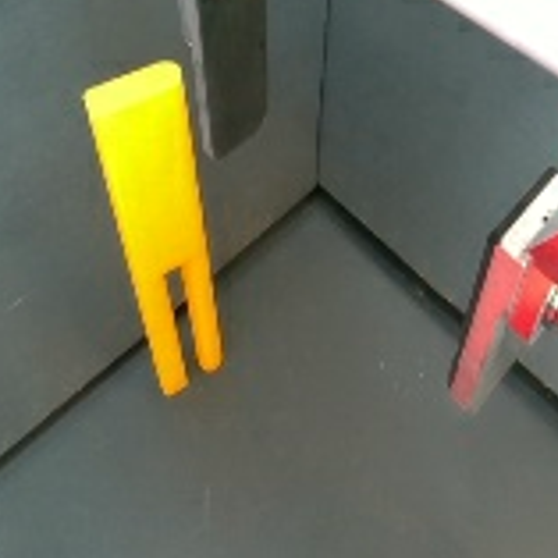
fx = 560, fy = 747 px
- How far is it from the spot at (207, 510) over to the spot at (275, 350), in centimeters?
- Between the spot at (207, 510) and the spot at (275, 350), the distance is 8.9 cm.
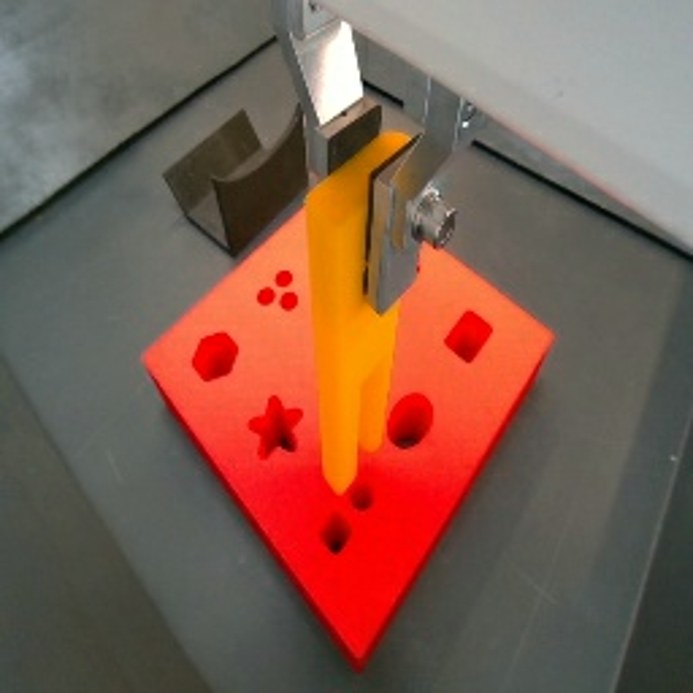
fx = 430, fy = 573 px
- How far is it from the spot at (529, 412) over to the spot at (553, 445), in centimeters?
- Between the spot at (529, 412) and the spot at (553, 445), the distance is 2.6 cm.
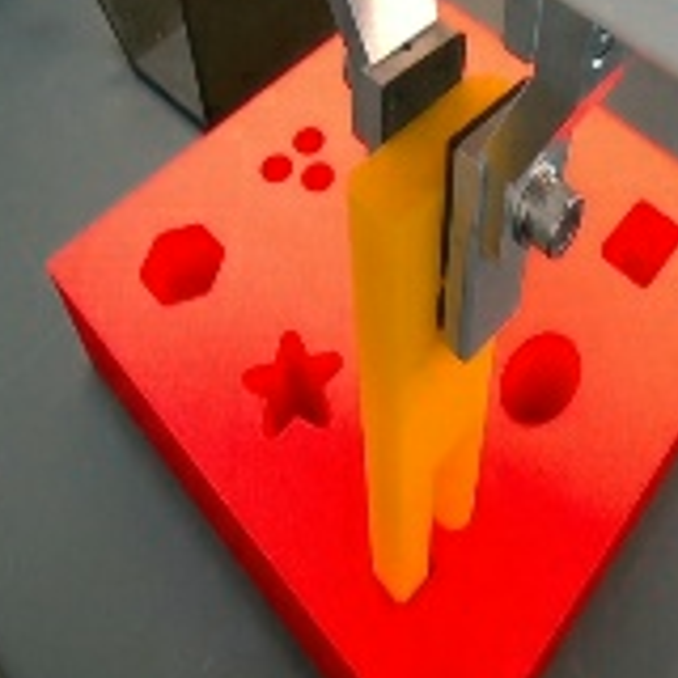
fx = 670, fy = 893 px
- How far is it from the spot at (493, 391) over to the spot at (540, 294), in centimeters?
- Between the spot at (493, 391) and the spot at (540, 294), the distance is 4.3 cm.
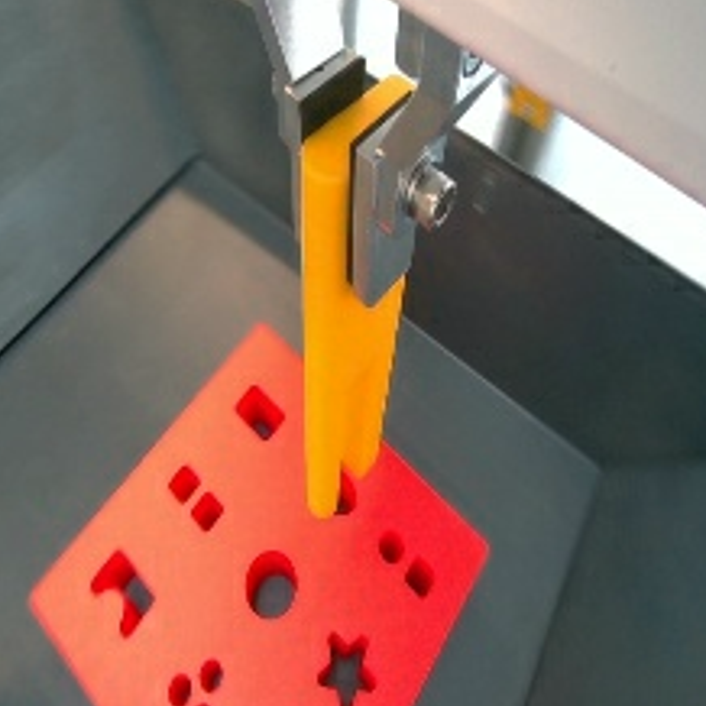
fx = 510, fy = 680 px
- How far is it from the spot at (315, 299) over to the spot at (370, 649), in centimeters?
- Between the spot at (315, 299) and the spot at (370, 649), the distance is 24.8 cm.
